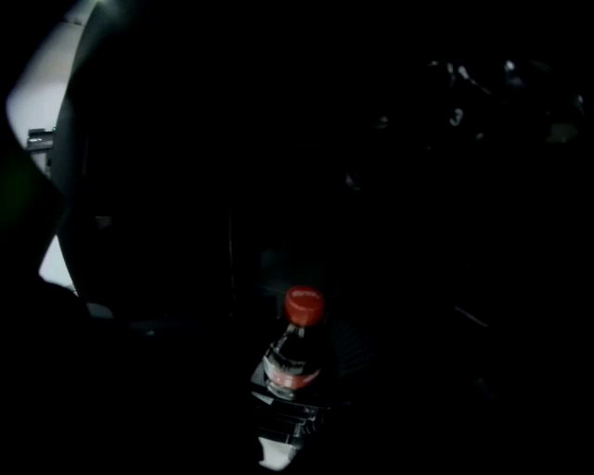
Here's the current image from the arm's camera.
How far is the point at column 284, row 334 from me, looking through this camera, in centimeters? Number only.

9.1

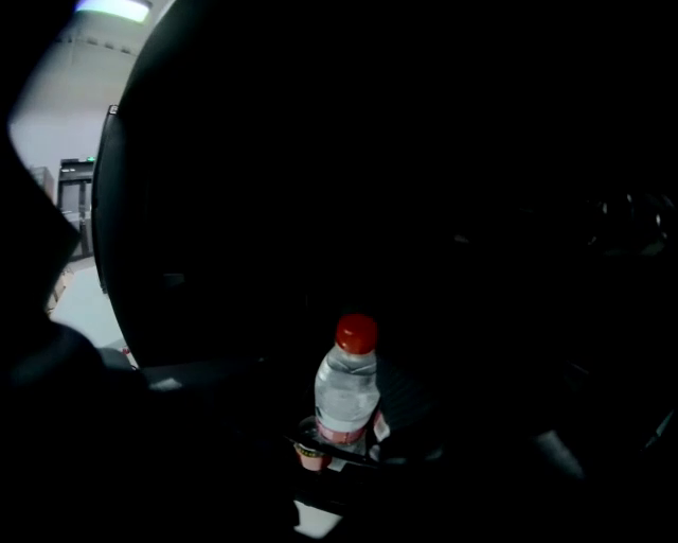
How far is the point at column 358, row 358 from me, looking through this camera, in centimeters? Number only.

11.0

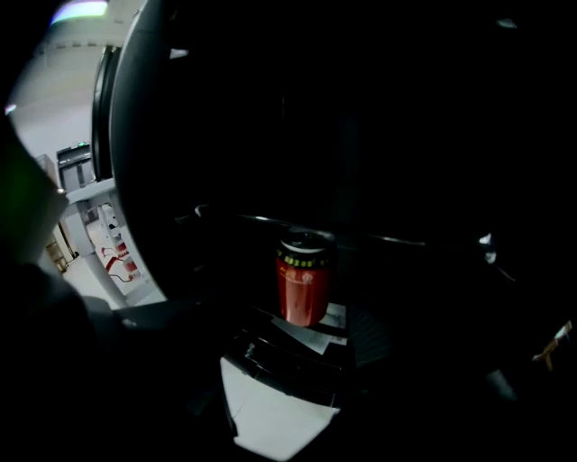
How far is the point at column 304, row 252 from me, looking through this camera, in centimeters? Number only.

11.8

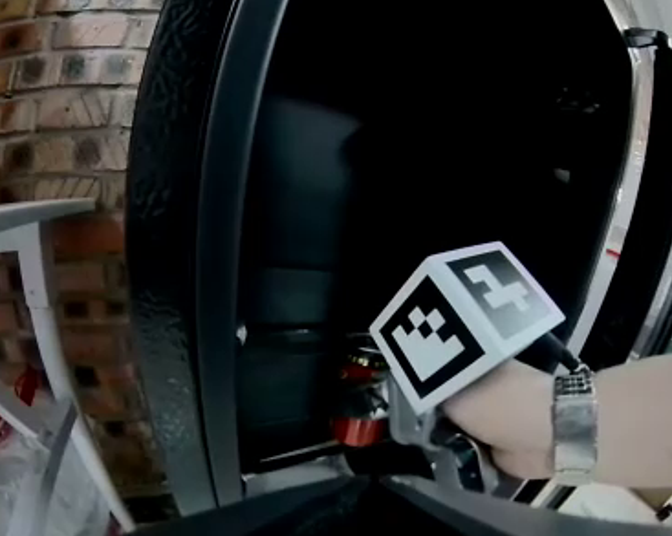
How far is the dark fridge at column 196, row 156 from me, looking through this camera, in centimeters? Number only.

7.7

